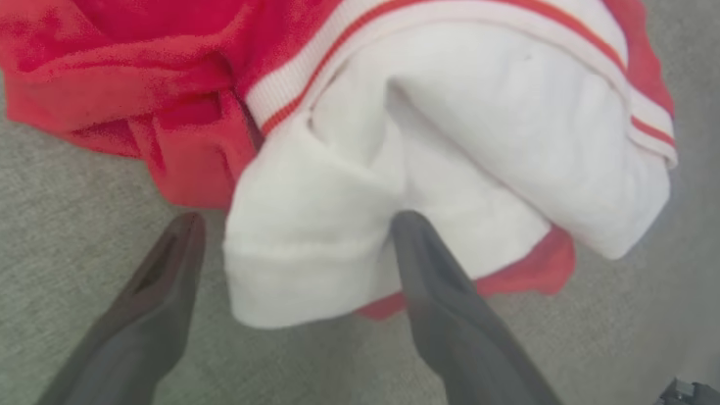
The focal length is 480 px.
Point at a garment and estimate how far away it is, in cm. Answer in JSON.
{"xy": [326, 29], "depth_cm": 10.4}
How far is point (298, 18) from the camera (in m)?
0.11
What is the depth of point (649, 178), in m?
0.13
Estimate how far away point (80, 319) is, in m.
0.12
